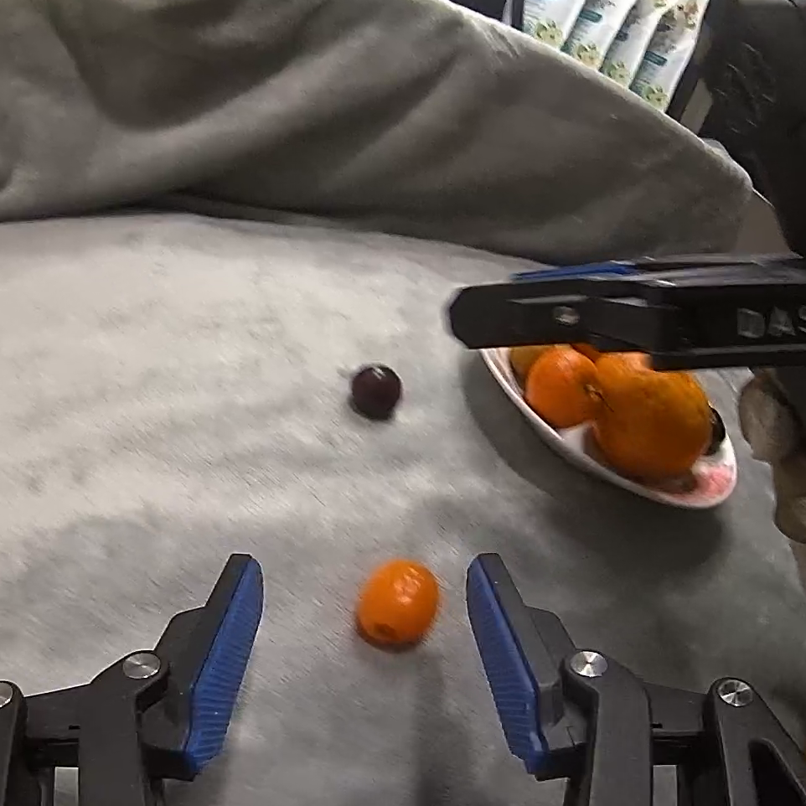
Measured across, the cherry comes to two centimetres.
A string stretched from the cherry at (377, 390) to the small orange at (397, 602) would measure ten centimetres.
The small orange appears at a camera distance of fifteen centimetres.
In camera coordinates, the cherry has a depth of twenty-two centimetres.
